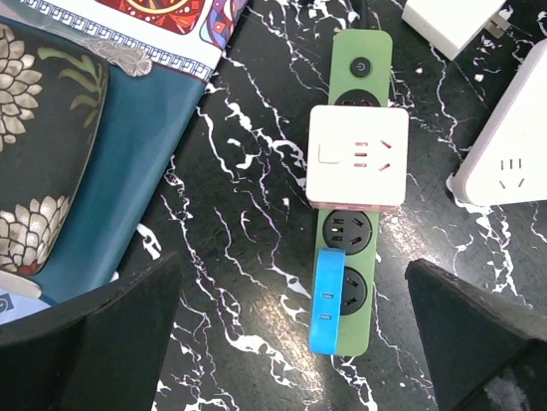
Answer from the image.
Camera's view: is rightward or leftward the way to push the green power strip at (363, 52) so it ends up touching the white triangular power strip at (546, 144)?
rightward
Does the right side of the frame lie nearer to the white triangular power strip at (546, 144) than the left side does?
yes
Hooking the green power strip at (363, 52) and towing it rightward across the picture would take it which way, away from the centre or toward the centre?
away from the centre
